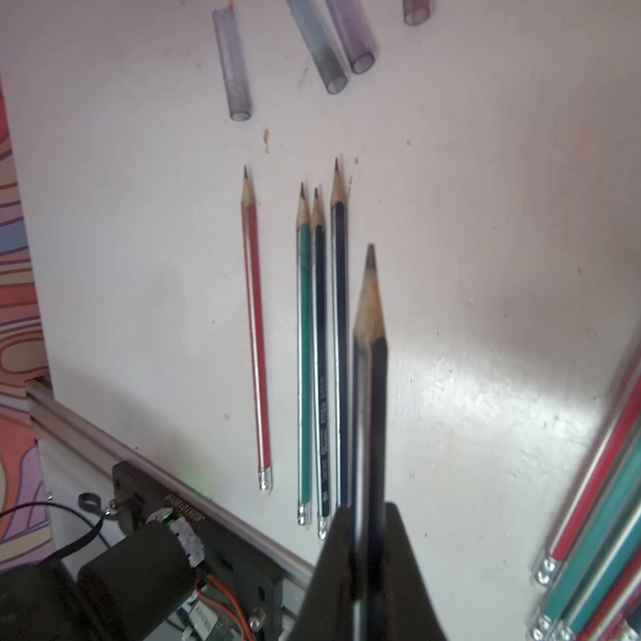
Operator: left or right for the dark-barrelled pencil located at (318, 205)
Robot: Left.
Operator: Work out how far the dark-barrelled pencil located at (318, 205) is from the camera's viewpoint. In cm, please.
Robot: 18.0 cm.
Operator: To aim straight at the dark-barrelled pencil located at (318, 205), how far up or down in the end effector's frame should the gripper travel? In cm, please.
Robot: 5.5 cm up.
